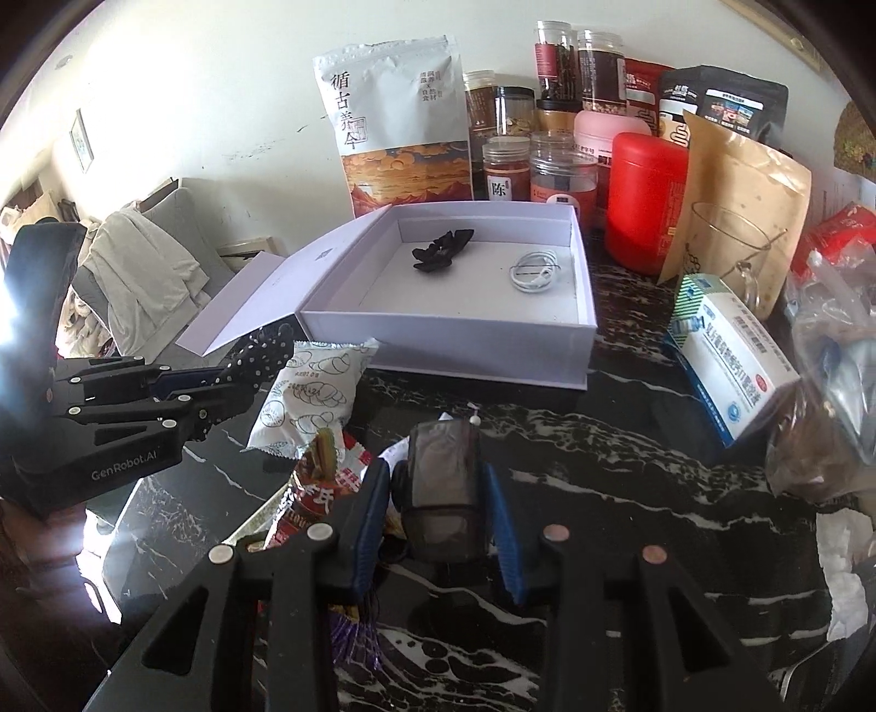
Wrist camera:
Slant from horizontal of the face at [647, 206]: 89°
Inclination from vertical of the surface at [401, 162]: 5°
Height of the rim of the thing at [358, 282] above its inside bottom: 5.7 cm
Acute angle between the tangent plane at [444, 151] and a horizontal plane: 88°
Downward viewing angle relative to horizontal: 45°
